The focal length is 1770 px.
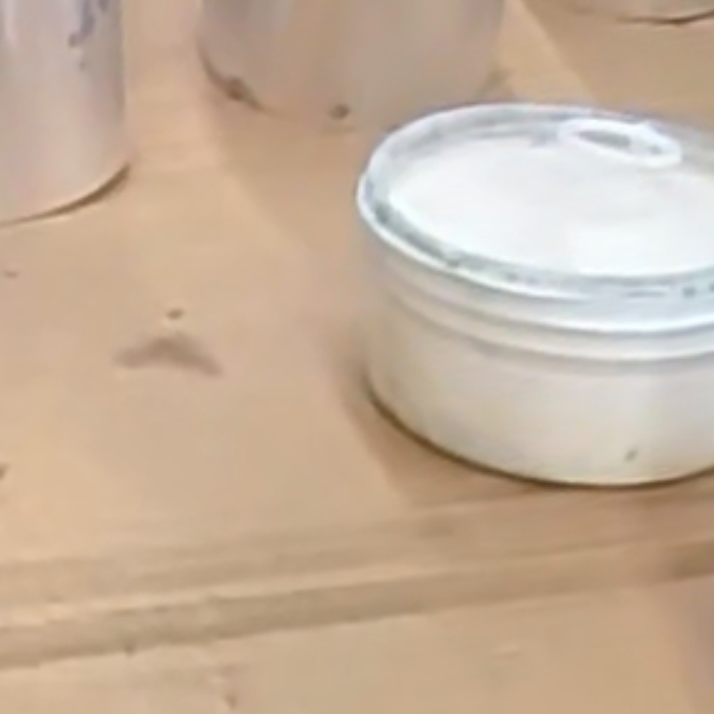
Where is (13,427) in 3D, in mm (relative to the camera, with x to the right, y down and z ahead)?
(-65, 13, 334)

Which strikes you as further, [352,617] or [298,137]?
[298,137]

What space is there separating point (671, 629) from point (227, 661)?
79mm

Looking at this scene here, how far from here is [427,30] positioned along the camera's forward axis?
1.624ft

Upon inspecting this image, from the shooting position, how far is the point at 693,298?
1.007 feet

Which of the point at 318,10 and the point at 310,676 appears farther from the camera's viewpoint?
the point at 318,10

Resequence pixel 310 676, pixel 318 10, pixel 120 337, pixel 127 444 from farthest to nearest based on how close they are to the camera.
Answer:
pixel 318 10 > pixel 120 337 > pixel 127 444 > pixel 310 676

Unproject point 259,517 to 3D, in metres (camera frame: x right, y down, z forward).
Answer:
(-0.017, 0.028, 0.314)

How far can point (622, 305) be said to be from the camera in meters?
0.305

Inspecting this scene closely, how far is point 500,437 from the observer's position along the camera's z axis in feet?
1.060

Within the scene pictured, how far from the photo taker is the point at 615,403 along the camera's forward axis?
0.314m

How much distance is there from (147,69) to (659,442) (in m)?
0.268

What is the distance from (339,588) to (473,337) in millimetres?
49

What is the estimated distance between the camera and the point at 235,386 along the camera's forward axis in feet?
1.166

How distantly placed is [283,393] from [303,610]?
60 millimetres

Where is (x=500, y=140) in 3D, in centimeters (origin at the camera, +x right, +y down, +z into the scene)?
(3.0, -4.5, 37.0)

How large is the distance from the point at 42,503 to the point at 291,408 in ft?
0.184

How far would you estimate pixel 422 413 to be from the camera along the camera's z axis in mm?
332

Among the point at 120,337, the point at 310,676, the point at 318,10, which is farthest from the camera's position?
the point at 318,10

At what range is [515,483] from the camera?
1.063 feet

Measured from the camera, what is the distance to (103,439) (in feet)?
1.093

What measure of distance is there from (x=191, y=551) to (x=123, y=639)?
2.0cm
